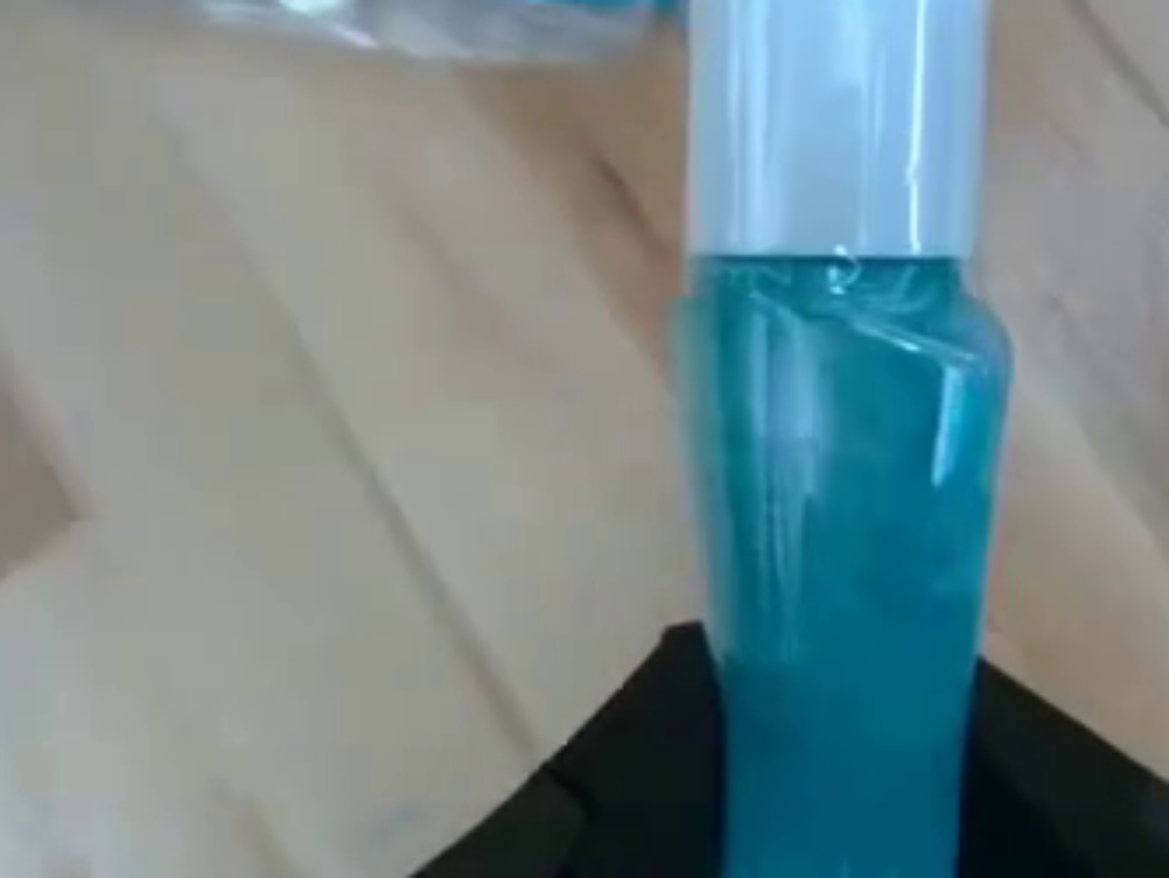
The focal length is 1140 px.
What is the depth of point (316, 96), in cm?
17.3
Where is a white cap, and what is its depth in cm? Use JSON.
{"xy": [838, 117], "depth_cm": 7.4}
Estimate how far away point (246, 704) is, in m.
0.171
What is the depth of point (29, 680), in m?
0.177
